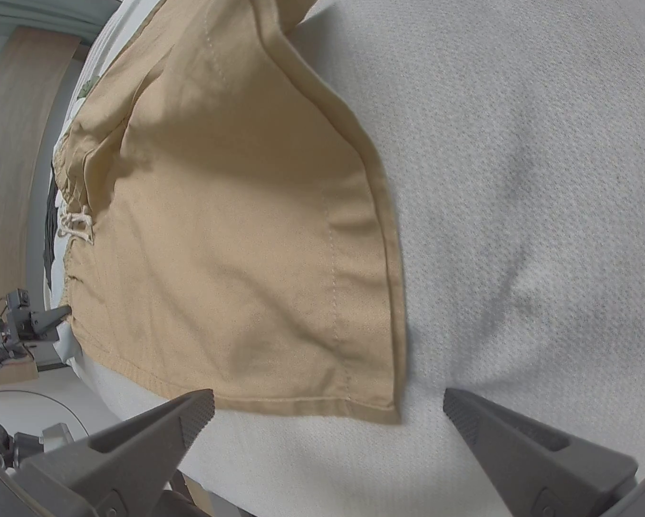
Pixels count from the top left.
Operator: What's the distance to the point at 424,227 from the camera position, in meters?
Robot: 0.071 meters
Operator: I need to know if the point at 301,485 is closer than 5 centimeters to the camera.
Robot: no
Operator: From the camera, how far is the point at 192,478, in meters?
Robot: 0.148 meters
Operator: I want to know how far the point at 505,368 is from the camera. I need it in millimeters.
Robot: 58 millimeters
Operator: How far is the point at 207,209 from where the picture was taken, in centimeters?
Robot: 12.4 centimeters
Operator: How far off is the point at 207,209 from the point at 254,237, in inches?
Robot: 1.6 inches
